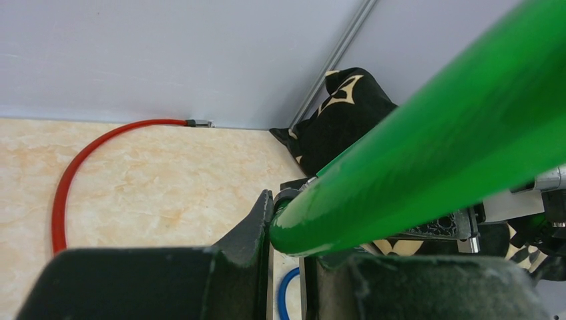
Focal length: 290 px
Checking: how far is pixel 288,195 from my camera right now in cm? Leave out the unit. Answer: 12.9
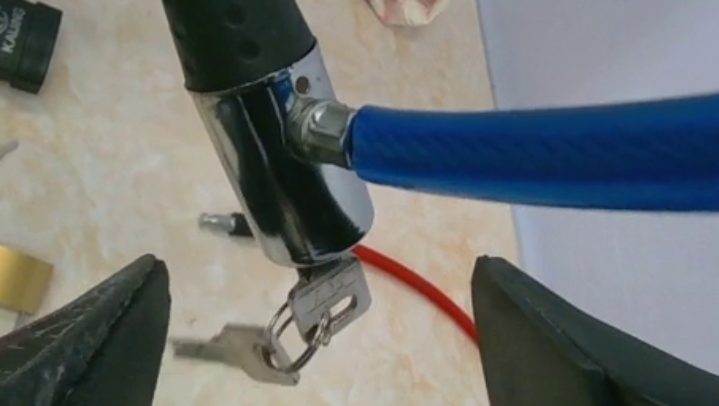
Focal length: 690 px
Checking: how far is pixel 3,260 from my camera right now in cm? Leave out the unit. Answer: 38.5
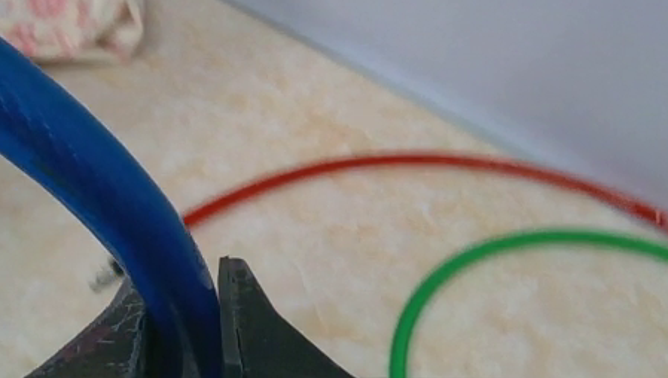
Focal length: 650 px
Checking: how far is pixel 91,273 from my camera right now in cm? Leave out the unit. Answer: 51.9
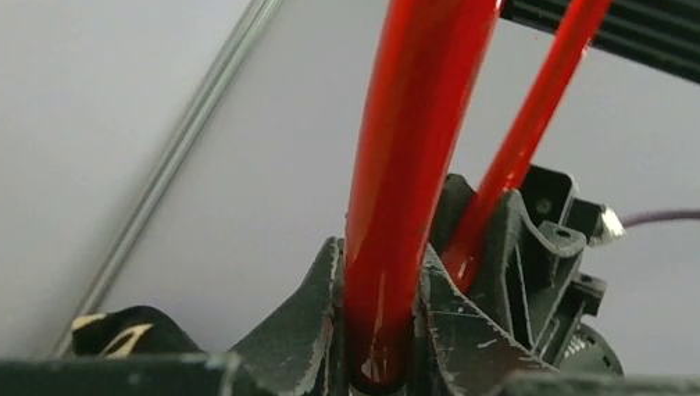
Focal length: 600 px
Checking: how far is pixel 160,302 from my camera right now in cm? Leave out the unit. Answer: 92.8
